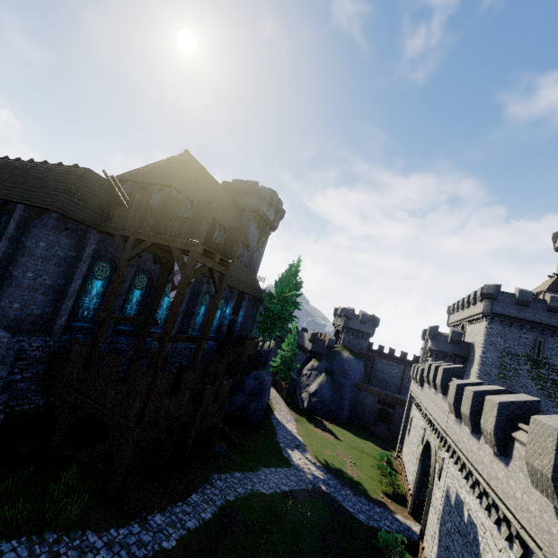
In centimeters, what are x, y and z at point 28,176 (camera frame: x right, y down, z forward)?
(-1427, -585, 1617)

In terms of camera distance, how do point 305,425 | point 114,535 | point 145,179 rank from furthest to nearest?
point 305,425 > point 145,179 > point 114,535

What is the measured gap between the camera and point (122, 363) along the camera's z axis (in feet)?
60.8

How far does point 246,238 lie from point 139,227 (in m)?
23.5

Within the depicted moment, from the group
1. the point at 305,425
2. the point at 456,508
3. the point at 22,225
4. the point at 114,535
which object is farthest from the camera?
the point at 305,425

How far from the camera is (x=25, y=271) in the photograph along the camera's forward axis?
43.8 ft

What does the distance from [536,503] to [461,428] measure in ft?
25.6

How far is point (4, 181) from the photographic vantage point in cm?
1601

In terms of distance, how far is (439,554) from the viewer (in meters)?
15.8

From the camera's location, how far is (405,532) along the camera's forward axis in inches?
836

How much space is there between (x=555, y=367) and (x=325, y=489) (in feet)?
97.5

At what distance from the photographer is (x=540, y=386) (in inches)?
1293

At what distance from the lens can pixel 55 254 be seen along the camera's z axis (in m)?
14.1

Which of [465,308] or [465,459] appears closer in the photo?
[465,459]

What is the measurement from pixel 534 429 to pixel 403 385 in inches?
1843

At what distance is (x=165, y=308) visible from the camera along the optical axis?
72.8 ft

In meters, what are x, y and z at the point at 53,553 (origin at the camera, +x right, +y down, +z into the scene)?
(-7.02, 8.52, 8.99)

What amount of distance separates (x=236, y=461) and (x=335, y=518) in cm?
779

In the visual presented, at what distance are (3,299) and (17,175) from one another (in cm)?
794

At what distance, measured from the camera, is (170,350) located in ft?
74.8

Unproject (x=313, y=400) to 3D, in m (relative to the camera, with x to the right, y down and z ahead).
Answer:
(5.19, 18.51, 44.27)

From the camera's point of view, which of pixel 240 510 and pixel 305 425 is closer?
pixel 240 510

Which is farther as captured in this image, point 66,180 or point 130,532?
point 66,180
